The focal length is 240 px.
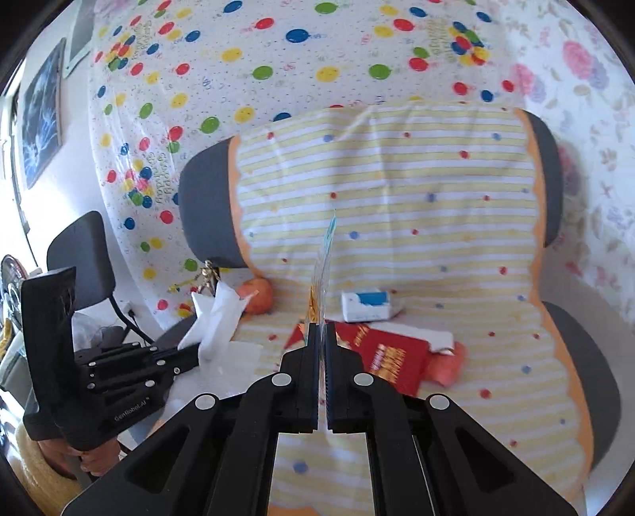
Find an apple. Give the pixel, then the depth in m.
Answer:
[260,296], 0.467 m

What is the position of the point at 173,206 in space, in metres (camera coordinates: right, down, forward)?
(-0.416, -0.183, 0.586)

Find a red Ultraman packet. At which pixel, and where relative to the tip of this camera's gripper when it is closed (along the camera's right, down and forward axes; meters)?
[391, 357], offset (0.085, 0.069, 0.146)

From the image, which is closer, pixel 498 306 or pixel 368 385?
pixel 368 385

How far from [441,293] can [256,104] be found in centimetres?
57.0

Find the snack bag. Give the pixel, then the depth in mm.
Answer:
(324, 274), 152 mm

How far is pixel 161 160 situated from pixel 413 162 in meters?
0.625

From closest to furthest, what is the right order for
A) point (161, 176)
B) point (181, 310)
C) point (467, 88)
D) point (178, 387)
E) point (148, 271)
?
point (178, 387), point (467, 88), point (161, 176), point (148, 271), point (181, 310)

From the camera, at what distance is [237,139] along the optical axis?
1.388ft

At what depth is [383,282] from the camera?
42.2cm

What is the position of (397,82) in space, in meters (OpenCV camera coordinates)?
(0.183, -0.446, 0.431)

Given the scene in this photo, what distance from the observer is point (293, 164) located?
1.248 ft

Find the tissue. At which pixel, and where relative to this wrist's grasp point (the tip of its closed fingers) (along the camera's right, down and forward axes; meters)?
(216, 317), offset (-0.087, 0.002, 0.058)

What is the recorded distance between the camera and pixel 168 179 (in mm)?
547

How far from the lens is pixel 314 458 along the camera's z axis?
20.1 cm

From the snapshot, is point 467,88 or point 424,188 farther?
point 467,88

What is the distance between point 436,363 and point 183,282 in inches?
29.50

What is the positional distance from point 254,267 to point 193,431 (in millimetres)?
455

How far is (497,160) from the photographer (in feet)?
0.951

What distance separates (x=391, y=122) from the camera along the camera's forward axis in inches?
12.91

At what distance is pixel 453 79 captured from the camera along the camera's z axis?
1.342 feet
